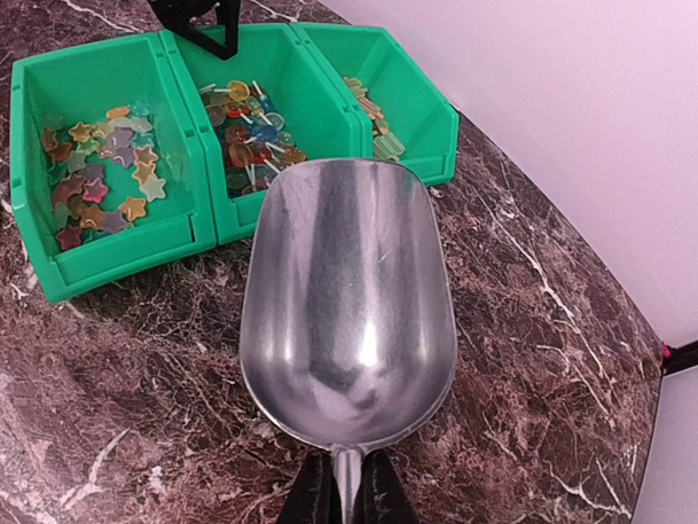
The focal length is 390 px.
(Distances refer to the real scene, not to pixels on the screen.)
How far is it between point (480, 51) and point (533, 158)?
0.558 feet

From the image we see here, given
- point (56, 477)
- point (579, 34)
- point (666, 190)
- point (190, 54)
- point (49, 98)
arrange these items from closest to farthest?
point (56, 477) < point (49, 98) < point (190, 54) < point (579, 34) < point (666, 190)

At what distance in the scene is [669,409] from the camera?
0.44 m

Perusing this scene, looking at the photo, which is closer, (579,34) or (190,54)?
(190,54)

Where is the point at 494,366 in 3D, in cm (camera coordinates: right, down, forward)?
(13.4, 9.5, 33.5)

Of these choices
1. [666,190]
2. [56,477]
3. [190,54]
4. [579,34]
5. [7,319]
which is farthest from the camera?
[666,190]

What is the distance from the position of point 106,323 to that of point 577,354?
1.504 ft

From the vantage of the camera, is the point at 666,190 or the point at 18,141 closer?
the point at 18,141

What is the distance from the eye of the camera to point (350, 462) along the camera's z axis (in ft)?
0.27

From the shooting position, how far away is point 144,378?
22.3 centimetres

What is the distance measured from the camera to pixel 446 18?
46.0 centimetres

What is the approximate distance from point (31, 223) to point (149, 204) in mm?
107

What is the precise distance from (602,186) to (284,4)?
0.52 m

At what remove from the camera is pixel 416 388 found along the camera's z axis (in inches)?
3.74

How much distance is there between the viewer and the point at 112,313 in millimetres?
232

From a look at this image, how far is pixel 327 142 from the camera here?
309mm

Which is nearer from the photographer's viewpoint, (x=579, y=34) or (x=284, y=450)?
(x=284, y=450)

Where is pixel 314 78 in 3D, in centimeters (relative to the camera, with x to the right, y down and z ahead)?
(-2.8, -15.1, 29.8)

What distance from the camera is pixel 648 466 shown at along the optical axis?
1.203 ft

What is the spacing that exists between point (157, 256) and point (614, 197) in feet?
1.83

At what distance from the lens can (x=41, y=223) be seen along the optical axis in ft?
0.61

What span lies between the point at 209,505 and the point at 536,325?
1.143ft

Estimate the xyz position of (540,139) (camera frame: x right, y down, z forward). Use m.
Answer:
(0.268, -0.172, 0.488)
